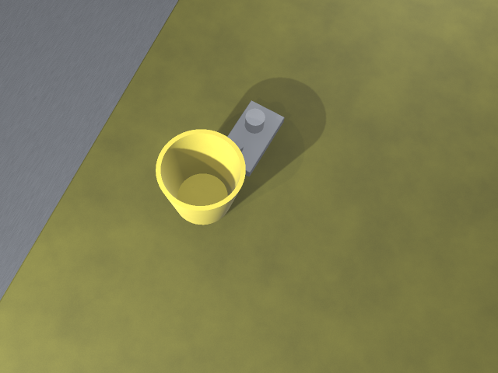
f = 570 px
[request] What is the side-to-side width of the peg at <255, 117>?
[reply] 0.021 metres
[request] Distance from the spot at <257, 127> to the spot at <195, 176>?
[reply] 0.084 metres
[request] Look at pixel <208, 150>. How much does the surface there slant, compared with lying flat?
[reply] 81°
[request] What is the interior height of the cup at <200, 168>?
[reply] 0.069 metres
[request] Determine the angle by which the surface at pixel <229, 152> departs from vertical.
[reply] 9°
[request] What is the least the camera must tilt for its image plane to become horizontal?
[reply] 23°
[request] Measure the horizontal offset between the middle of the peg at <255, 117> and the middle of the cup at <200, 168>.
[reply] 0.098 metres
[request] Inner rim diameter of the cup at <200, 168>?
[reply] 0.075 metres
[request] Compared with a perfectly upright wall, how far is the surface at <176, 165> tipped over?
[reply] 9°
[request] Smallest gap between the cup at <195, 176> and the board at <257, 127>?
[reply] 0.014 metres
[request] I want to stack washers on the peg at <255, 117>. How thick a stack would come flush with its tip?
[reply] 0.017 metres
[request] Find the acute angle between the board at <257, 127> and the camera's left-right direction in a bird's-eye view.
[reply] 61°
